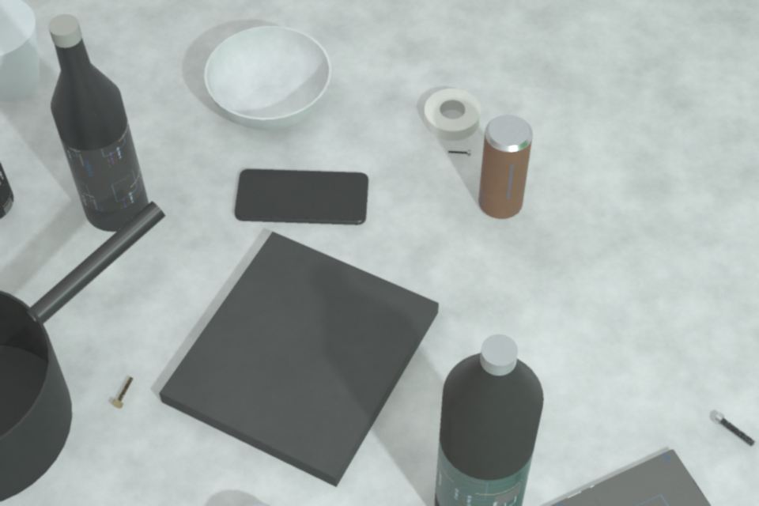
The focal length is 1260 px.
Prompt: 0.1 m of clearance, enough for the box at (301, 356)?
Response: No.

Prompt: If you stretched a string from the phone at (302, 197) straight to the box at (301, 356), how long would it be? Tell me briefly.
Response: A string stretched from the phone at (302, 197) to the box at (301, 356) would measure 0.23 m.

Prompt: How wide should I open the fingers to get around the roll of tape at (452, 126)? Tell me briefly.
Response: The roll of tape at (452, 126) measures 0.07 m across.

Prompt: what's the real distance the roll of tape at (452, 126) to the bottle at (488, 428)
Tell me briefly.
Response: The roll of tape at (452, 126) and the bottle at (488, 428) are 0.57 m apart.

